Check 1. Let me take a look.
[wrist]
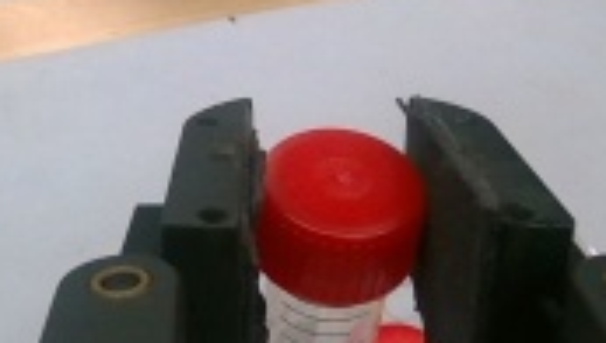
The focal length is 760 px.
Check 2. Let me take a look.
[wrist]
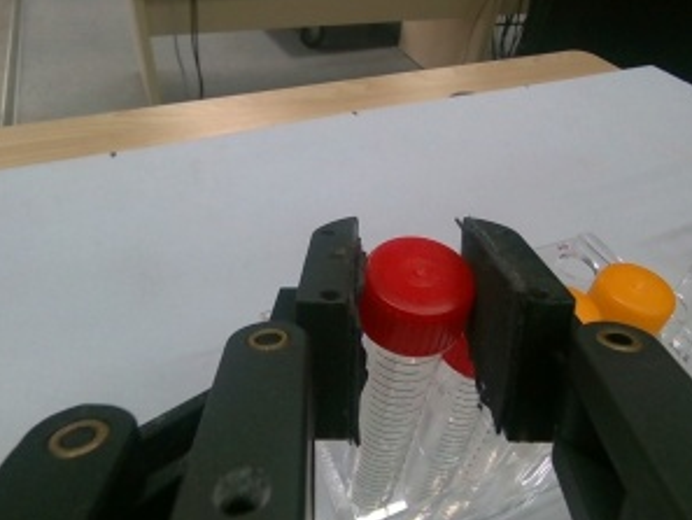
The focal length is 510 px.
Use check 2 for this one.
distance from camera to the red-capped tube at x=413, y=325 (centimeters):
9.4
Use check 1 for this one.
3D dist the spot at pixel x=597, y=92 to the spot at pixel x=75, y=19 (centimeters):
32.5
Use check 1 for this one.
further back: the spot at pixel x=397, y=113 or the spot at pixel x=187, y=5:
spot at pixel x=187, y=5
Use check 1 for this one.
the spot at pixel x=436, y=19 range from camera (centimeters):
50.3
